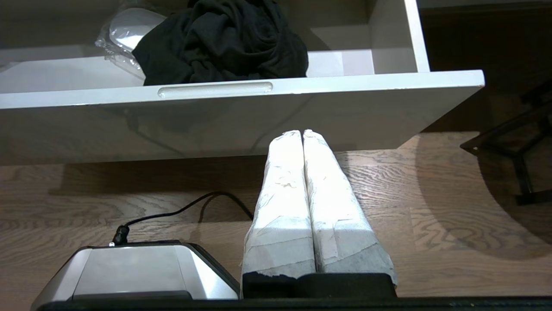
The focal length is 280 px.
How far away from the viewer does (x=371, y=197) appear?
812mm

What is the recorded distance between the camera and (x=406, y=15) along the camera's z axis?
361 mm

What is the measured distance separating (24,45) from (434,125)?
3.466ft

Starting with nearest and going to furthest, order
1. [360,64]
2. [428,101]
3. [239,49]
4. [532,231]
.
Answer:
[428,101] → [239,49] → [360,64] → [532,231]

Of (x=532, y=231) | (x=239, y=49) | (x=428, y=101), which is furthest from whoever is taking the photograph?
(x=532, y=231)

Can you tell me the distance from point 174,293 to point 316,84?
497 millimetres

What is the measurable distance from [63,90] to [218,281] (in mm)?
474

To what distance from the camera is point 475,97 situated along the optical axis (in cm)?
88.5

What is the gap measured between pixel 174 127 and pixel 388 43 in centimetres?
34.3

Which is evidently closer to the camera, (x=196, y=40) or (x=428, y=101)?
(x=428, y=101)

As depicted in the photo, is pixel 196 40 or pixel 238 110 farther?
pixel 196 40

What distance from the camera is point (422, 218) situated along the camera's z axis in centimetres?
79.2

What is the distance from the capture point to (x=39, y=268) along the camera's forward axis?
803 millimetres

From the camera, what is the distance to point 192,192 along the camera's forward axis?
84.3 cm

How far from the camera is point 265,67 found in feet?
1.228

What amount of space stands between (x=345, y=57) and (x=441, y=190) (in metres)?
0.541

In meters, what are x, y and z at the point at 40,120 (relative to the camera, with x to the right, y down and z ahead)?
(-0.281, -0.042, 0.324)

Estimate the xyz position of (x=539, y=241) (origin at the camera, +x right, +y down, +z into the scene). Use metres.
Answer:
(0.763, 0.249, 0.800)

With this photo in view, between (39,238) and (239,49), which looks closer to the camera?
(239,49)

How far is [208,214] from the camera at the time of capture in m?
0.824

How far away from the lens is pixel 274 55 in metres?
0.372

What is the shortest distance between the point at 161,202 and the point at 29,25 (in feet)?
1.699

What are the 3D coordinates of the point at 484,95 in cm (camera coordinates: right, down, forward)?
(66.7, -19.7, 88.6)
